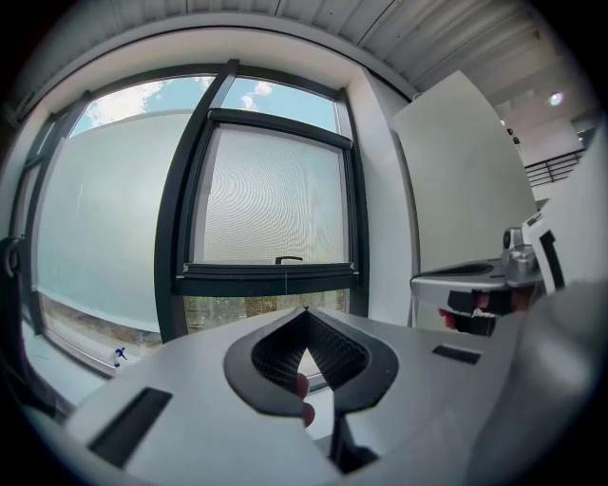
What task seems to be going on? Unclear; perhaps gripping a small reddish object
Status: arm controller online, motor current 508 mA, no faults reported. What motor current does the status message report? 508 mA
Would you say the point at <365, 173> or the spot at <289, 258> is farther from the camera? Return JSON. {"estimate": "point at <365, 173>"}
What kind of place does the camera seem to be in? It is indoors, facing large dark-framed windows with pale blinds.
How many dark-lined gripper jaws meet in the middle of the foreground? There are two dark-lined jaws.
